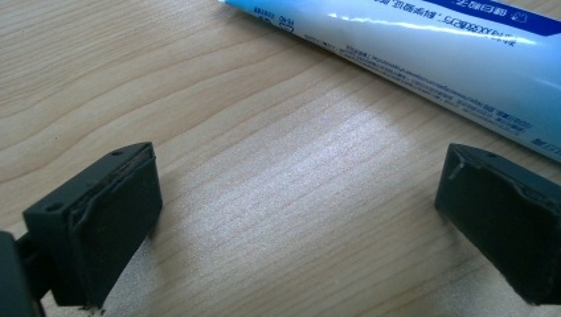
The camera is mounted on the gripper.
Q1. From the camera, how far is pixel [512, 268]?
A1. About 0.064 metres

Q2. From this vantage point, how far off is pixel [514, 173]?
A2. About 0.067 metres

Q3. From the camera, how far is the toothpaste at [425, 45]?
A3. About 0.095 metres

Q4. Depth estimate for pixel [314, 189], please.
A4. About 0.101 metres

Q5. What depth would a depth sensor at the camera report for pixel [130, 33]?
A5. About 0.127 metres

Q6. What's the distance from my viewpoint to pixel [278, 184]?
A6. About 0.102 metres

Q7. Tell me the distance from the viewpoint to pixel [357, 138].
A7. About 0.109 metres

